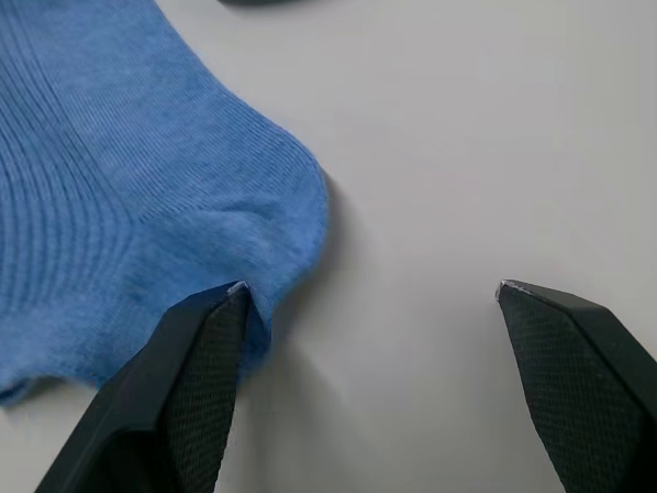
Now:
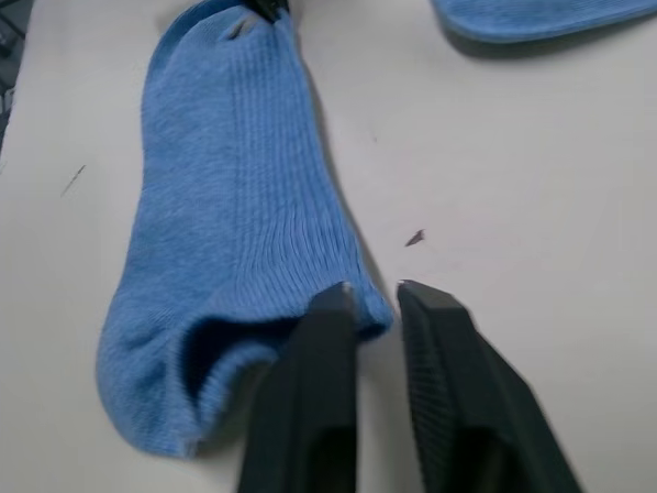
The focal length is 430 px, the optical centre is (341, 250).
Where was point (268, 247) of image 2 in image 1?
[18, 276]
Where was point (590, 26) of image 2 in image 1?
out of view
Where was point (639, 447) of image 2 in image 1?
[431, 386]
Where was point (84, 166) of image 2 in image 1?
out of view
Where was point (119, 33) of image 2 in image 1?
out of view
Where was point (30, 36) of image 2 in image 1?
out of view
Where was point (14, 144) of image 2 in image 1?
out of view
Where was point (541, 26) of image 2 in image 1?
out of view
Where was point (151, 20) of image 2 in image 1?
out of view
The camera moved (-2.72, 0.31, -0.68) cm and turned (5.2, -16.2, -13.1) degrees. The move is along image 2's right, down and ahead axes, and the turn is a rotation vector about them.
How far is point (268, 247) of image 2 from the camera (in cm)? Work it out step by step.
Match in image 1: (18, 276)
Lens distortion: small
Corrected for the turn = (18, 276) rotated by (-5.2, 16.2, 13.1) degrees = (175, 258)
Disparity in x = 175 - 268 = -93 px
Pixels from centre = 175 - 341 = -166 px
Depth = (focal length * move right - pixels from centre * move ahead) / disparity = (430 * (-2.72) - (-166) * (-0.68)) / (-93) = (-1169.6 - 112.88) / (-93) = -1282.48 / (-93) = 13.8 cm
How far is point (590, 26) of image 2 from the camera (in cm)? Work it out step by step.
Match in image 1: out of view, so can't triangulate
Depth ~ 14.6 cm
